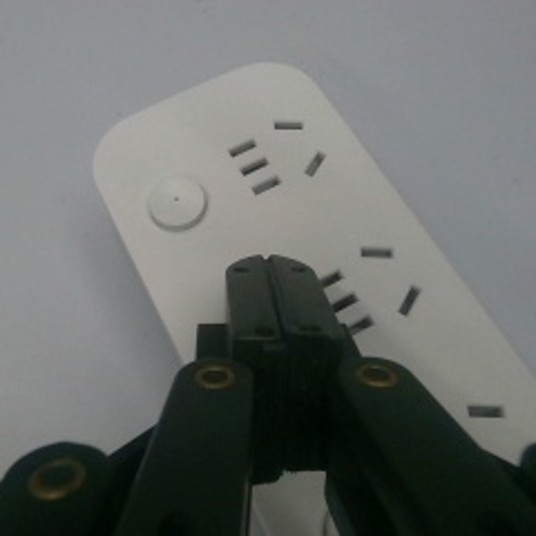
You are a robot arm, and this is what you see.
1. What's the grasp width for the round white button?
My estimate is 1.4 centimetres.
